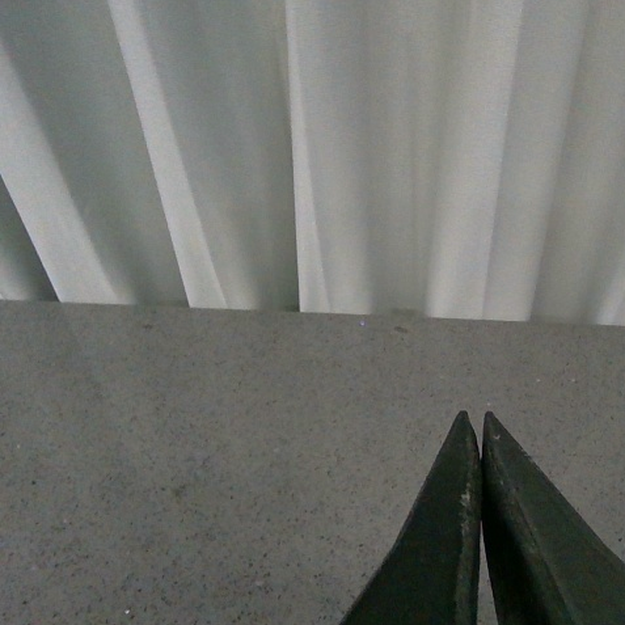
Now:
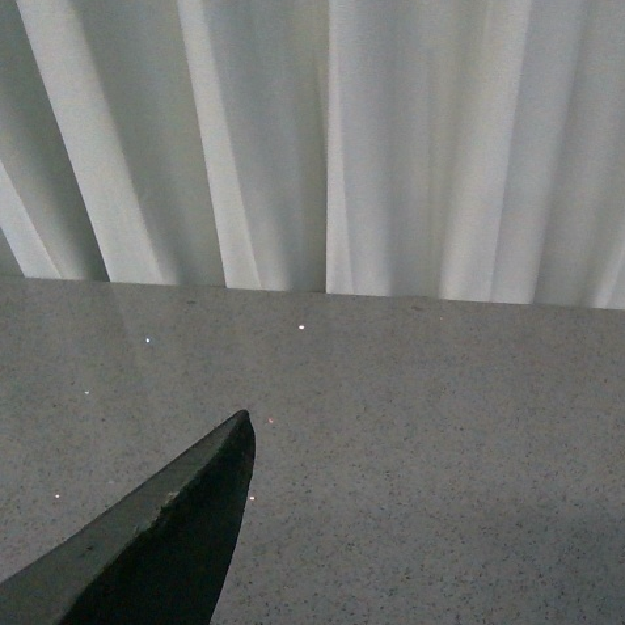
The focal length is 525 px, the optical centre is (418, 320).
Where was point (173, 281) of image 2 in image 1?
[129, 299]
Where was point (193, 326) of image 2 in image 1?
[147, 357]
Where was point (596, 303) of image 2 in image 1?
[601, 318]
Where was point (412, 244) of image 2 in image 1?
[393, 256]
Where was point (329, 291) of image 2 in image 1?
[303, 309]
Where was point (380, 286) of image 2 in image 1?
[360, 303]
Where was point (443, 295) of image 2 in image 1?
[430, 312]
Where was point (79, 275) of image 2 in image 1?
[23, 295]
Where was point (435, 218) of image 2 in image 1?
[419, 228]
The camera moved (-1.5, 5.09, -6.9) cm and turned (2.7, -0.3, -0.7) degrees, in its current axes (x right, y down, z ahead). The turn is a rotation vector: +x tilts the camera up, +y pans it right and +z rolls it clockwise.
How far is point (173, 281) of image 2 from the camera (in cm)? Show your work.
Match in image 1: (129, 299)
Lens distortion: small
Corrected for the turn = (129, 299) rotated by (-2.7, 0.3, 0.7) degrees = (133, 320)
Disparity in x = 133 - 173 = -40 px
Pixels from centre = 133 - 418 = -285 px
Depth = (focal length * move right - pixels from centre * move ahead) / disparity = (525 * (-1.5) - (-285) * (-6.9)) / (-40) = (-787.5 - 1966.5) / (-40) = -2754 / (-40) = 68.8 cm
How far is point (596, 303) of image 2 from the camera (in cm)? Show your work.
Match in image 1: (601, 318)
Lens distortion: small
Corrected for the turn = (601, 318) rotated by (-2.7, 0.3, 0.7) degrees = (604, 345)
Disparity in y = 345 - 303 = 42 px
Pixels from centre = 345 - 320 = 25 px
Depth = (focal length * move down - pixels from centre * move ahead) / disparity = (525 * 5.09 - 25 * (-6.9)) / 42 = (2672.25 - (-172.5)) / 42 = 2844.75 / 42 = 67.7 cm
